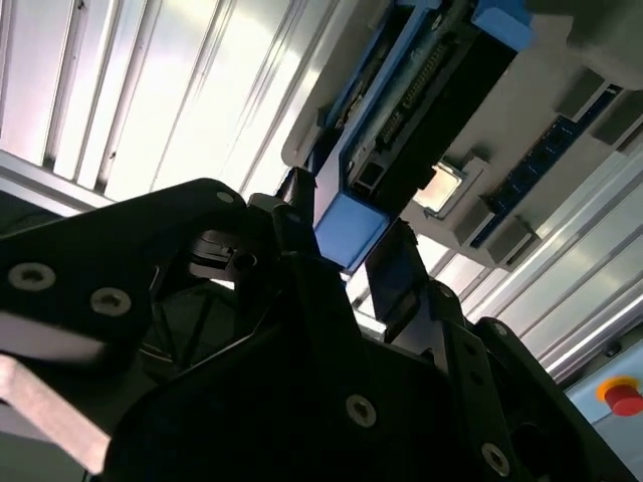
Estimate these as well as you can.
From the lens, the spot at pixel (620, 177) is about 0.301 meters away.
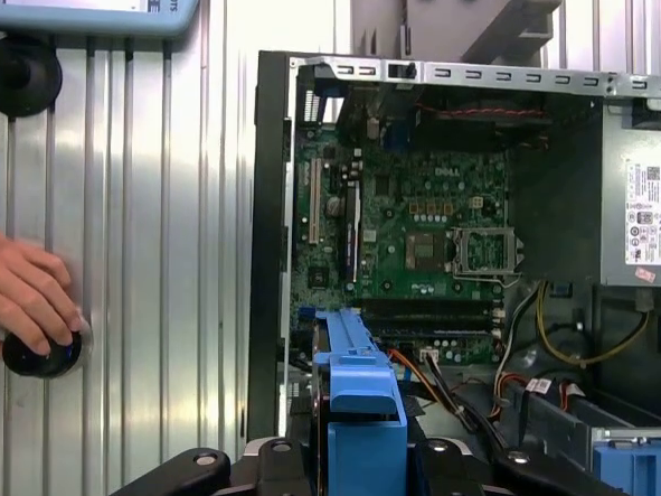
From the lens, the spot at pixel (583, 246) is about 0.354 meters away.
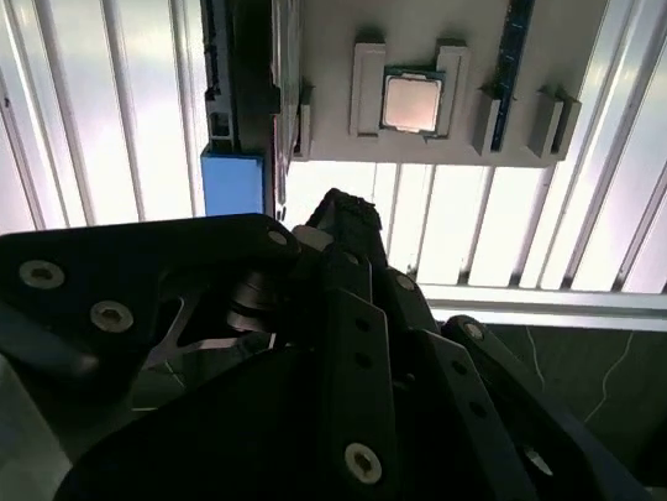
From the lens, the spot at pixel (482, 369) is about 0.112 meters away.
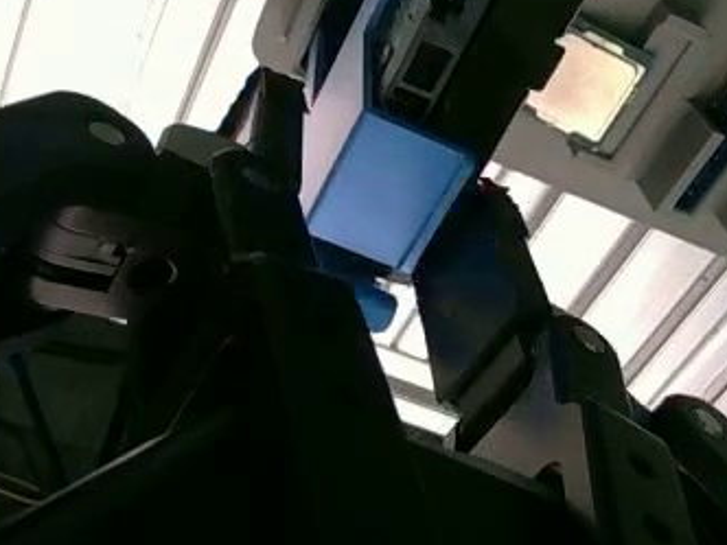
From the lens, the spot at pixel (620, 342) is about 0.381 meters away.
